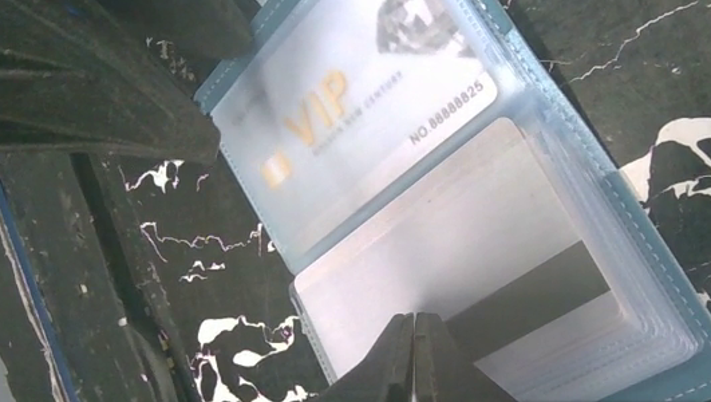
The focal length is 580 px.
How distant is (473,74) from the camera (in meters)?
0.143

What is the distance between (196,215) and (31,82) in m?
0.093

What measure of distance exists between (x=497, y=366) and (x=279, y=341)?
0.098 meters

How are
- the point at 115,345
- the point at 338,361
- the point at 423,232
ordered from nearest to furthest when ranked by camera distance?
the point at 423,232
the point at 338,361
the point at 115,345

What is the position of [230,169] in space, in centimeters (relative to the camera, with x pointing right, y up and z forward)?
(-4.4, 1.1, 21.6)

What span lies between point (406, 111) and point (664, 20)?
6.6cm

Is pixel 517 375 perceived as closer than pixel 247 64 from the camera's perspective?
Yes

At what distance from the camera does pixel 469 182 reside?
5.57 inches

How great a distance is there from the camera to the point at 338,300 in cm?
16.9

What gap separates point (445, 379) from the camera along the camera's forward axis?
0.092 meters

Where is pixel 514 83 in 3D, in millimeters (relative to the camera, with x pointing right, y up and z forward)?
(38, 28, 139)

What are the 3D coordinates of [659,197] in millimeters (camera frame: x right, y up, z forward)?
(73, 1, 133)

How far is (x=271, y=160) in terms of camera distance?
0.187m

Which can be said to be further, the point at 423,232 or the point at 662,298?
the point at 423,232

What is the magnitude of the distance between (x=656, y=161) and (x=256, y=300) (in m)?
0.145

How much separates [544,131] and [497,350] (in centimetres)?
5.4

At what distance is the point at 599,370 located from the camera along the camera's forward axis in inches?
4.96

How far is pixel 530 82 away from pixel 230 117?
10.0cm

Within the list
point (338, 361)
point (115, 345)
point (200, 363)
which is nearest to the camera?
point (338, 361)

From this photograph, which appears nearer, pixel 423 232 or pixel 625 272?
pixel 625 272

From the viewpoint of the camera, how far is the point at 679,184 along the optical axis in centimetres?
13.0

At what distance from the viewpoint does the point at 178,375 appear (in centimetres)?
25.5

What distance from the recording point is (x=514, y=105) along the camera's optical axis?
0.451ft
